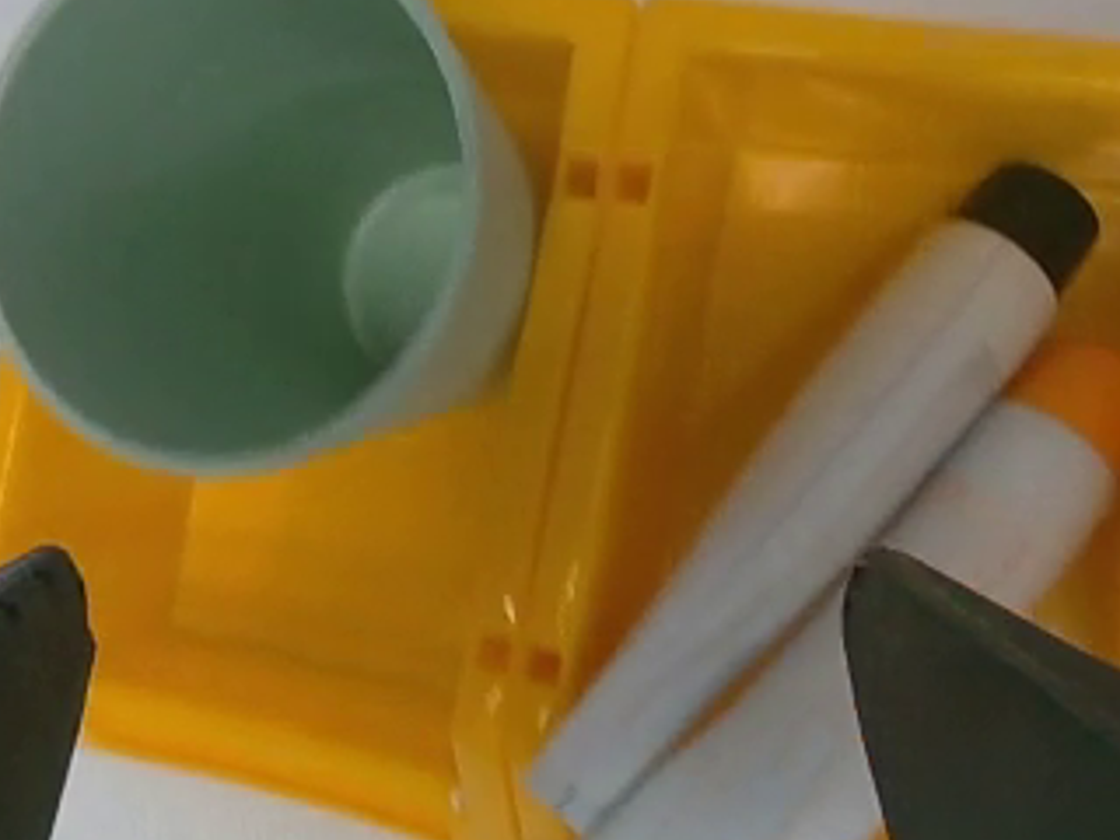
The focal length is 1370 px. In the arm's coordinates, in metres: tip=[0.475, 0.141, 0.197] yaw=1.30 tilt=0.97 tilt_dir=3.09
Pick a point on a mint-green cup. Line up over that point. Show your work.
Mint-green cup: pixel (253, 194)
Spot straight below the gripper: (652, 546)
Offset right in the image ≈ -0.083 m
Offset up in the image ≈ 0.072 m
Image right, in the arm's axes = (cos(yaw), sin(yaw)) = (cos(1.30), sin(1.30)) = (0.267, 0.964)
Image up, in the arm's axes = (-sin(yaw), cos(yaw)) = (-0.964, 0.267)
Move = offset right · image right + offset up · image up = -0.083 · (0.267, 0.964) + 0.072 · (-0.964, 0.267) = (-0.092, -0.061) m
Target = tip + move = (0.475, 0.141) + (-0.092, -0.061) = (0.383, 0.080) m
Distance to move = √((-0.092)² + (-0.061)²) = 0.110 m
Lined up before moving (within 0.02 m)? 0.110 ≥ 0.02, so no
